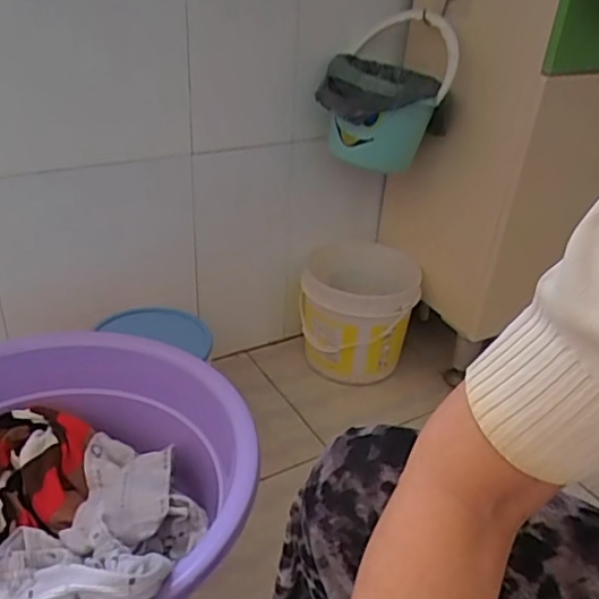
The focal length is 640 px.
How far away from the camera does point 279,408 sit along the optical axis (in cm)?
110.5

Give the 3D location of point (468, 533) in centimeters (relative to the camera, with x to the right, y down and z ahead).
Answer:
(7.5, 10.4, 28.2)

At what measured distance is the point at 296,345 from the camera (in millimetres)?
1243

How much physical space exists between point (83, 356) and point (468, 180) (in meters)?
0.60

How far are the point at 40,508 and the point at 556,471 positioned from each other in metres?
0.46

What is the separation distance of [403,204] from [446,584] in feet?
2.94

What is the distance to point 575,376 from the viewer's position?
9.98 inches

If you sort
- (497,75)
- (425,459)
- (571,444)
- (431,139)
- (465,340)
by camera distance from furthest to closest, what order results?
(465,340) > (431,139) > (497,75) > (425,459) > (571,444)

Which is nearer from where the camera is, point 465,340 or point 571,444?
point 571,444

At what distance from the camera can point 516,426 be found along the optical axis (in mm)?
270

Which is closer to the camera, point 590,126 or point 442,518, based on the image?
point 442,518

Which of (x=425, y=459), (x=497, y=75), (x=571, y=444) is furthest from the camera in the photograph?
(x=497, y=75)

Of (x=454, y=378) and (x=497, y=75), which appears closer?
(x=497, y=75)

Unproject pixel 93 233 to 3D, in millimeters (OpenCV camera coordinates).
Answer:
(-362, -115, 1124)

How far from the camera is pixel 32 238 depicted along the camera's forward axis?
1104 millimetres

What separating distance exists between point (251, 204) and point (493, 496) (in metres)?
0.87

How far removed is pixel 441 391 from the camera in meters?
1.15

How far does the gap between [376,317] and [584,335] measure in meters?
0.81

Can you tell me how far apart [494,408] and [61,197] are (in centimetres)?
82.2

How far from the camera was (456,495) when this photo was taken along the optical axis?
0.28m

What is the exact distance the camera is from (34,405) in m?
0.63

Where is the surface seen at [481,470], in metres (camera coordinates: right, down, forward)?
(0.081, 0.076, 0.281)

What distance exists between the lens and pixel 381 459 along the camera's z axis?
35.6 centimetres
